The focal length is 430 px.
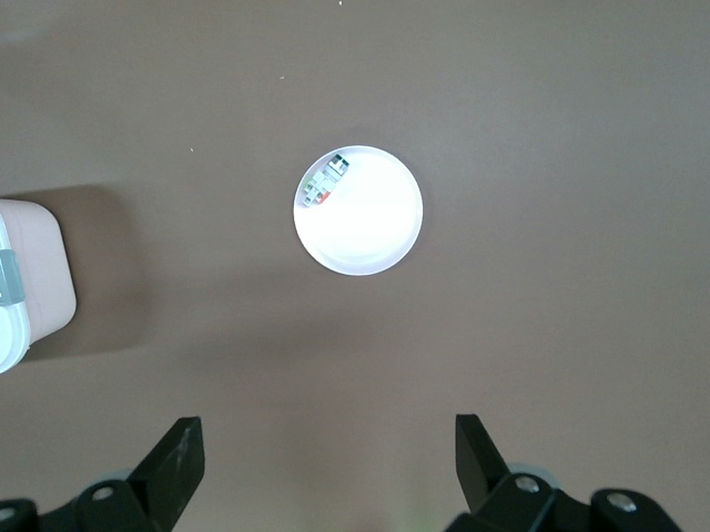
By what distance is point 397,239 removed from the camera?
24.66 inches

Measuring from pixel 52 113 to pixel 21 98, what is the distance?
0.158 ft

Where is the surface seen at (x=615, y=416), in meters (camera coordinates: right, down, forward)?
(0.403, 0.232, 0.664)

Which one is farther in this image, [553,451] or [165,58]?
[553,451]

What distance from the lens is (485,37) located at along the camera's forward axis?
589 millimetres

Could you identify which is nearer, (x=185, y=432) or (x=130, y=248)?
(x=185, y=432)

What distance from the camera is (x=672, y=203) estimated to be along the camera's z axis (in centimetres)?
61.5

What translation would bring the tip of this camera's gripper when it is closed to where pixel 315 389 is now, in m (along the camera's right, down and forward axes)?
(-0.054, 0.131, 0.507)

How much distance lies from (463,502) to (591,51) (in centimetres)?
70.6

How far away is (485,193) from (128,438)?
68.2 cm

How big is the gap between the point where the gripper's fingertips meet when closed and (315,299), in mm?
489

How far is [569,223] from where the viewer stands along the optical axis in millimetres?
623

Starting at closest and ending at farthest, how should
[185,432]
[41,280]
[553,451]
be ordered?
1. [185,432]
2. [41,280]
3. [553,451]

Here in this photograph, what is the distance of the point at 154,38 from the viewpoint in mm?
601

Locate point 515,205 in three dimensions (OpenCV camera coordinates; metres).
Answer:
(0.229, -0.090, 0.621)

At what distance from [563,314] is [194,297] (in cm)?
55.9

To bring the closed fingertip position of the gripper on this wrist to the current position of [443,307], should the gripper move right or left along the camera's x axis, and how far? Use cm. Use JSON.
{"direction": "right", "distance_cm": 14.0}

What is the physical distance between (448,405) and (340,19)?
1.932ft

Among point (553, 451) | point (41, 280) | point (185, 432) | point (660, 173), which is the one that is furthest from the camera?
point (553, 451)

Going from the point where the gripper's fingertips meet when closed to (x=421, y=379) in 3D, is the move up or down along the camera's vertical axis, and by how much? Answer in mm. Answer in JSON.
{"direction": "down", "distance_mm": 113}

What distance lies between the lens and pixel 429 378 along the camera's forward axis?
663mm

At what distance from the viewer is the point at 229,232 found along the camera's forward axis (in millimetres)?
639

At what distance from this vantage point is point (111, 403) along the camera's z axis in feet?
2.244

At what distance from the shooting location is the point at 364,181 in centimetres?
62.0

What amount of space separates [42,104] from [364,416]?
2.190 ft

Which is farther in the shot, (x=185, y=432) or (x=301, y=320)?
(x=301, y=320)

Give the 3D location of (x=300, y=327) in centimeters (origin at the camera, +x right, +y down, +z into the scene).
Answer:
(-8.7, 9.1, 65.7)
